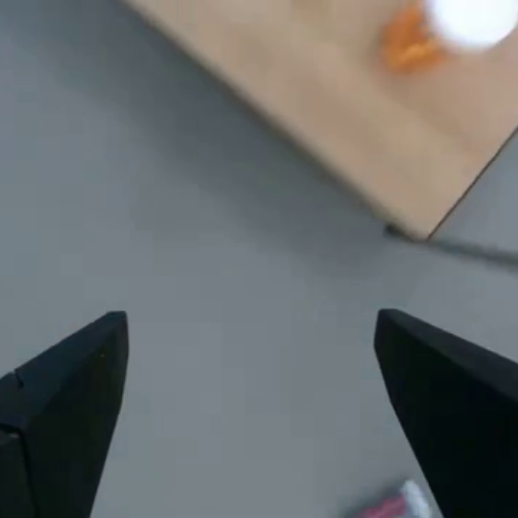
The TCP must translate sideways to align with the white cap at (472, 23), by 4.1 inches to the right.
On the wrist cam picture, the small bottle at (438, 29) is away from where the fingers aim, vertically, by 3.1 inches up.
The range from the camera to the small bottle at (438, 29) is 8.3 inches.
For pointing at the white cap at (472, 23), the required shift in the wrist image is up.
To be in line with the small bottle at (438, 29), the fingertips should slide 3.5 inches to the right.
